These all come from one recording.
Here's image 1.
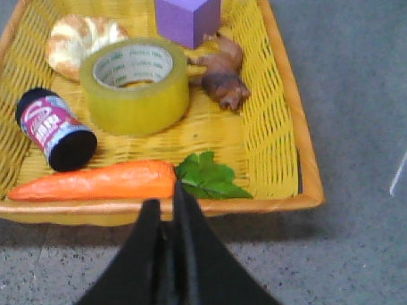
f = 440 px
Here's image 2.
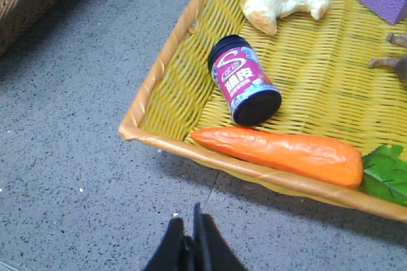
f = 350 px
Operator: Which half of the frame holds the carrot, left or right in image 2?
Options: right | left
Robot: right
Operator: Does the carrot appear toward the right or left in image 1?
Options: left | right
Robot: left
